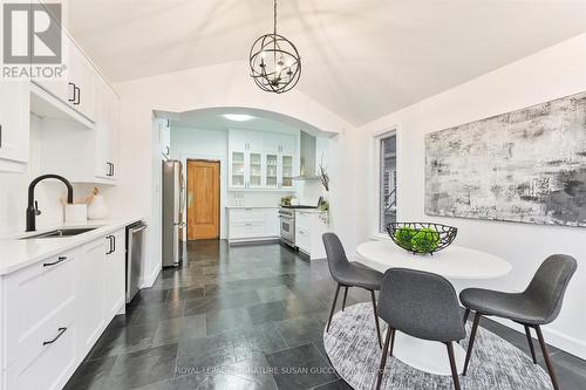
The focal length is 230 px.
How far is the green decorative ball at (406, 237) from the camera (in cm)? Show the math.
Endpoints: (408, 226), (408, 250)
Real size: about 17.8 cm
Size in pixels = 250 - 226 = 24 px
Depth = focal length * real size / size in pixels = 230 * 17.8 / 24 = 170.6 cm
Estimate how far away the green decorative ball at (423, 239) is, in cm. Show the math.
Endpoints: (411, 240), (439, 240)
Real size: about 20.1 cm
Size in pixels = 439 - 411 = 28 px
Depth = focal length * real size / size in pixels = 230 * 20.1 / 28 = 165.1 cm
